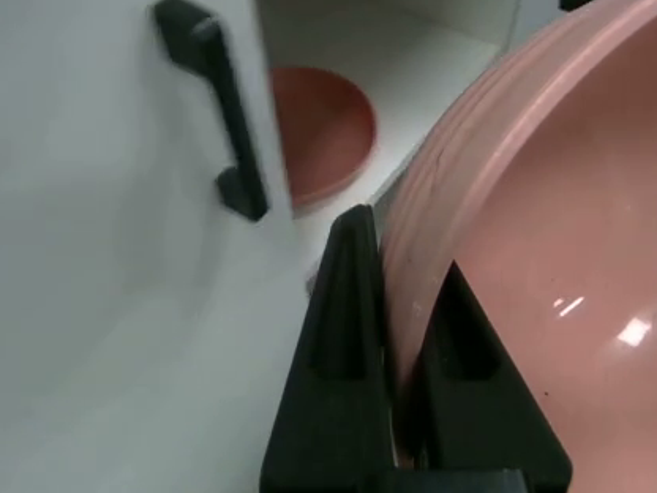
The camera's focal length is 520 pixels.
1. i need the depth for the glossy pink round bowl near 634,204
Measure in centimetres. A rough figure will do. Format: JSON
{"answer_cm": 15}
2. The spot at 206,220 closer than 50 cm to the lens? Format: JSON
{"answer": true}
3. Along the camera's optical axis, how much farther is the spot at 176,471 than the spot at 525,307, in centimetres? A rough figure will do. Format: JSON
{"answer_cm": 15}
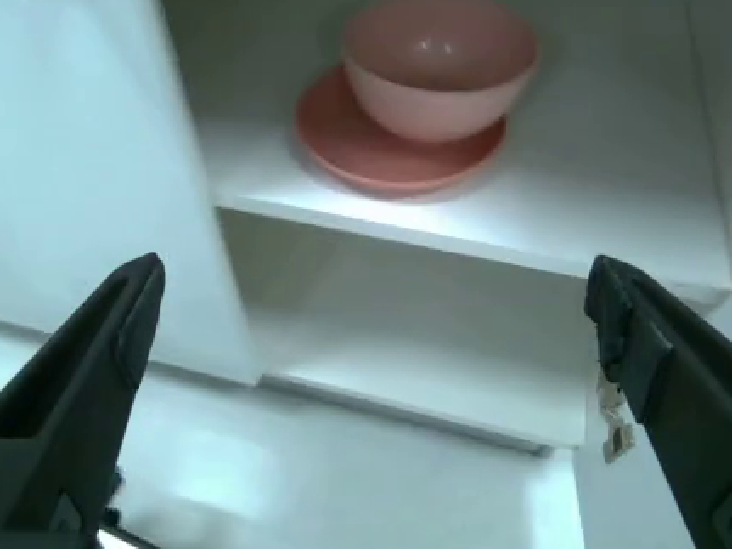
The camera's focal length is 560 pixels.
4. i need the depth for the bowl near 440,63
Measure in centimetres. A rough figure will do. Format: JSON
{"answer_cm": 46}
5. The spot at 571,153 closer than 30 cm to the lens? Format: JSON
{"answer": false}
6. Along the camera's optical axis, how much farther is the spot at 213,36 than the spot at 235,203, in centimetres? A rough figure will do. Format: JSON
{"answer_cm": 10}
